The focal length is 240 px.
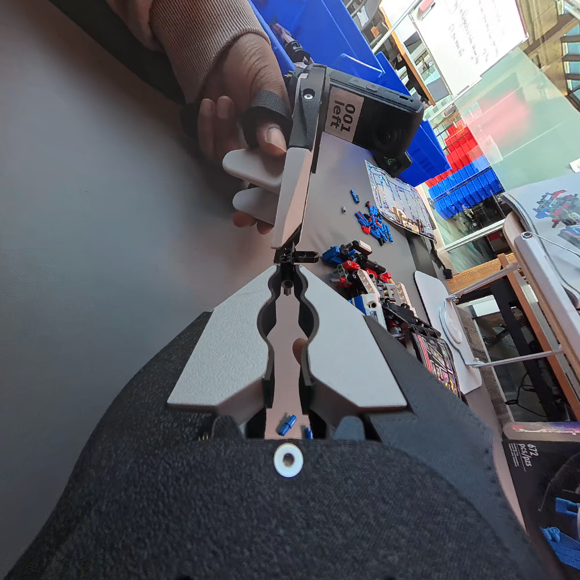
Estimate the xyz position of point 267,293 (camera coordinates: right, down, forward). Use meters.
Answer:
(-0.010, 0.001, 0.107)

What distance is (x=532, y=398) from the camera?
1364 mm

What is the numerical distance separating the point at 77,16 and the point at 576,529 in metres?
0.80

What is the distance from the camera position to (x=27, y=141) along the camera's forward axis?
0.14 metres

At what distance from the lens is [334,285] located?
28.3 centimetres

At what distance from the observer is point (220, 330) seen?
87 mm

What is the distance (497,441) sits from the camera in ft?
1.41

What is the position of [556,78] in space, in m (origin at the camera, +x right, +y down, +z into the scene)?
(3.875, -3.067, 3.537)

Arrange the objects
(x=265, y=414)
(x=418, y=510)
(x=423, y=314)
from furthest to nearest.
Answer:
(x=423, y=314) → (x=265, y=414) → (x=418, y=510)

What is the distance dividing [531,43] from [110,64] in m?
6.36

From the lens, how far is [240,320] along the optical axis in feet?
0.30

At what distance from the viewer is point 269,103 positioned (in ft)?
0.52

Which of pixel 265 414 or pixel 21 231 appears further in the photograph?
pixel 265 414

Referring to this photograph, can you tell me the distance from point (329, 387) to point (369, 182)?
1.716ft

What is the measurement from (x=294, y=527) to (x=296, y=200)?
145 mm

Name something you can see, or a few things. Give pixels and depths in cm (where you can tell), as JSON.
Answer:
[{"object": "glass partition", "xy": [514, 118]}, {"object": "whiteboard", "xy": [467, 34], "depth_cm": 213.6}]

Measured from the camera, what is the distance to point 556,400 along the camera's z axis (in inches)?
49.80

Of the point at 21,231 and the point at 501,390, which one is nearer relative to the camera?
the point at 21,231
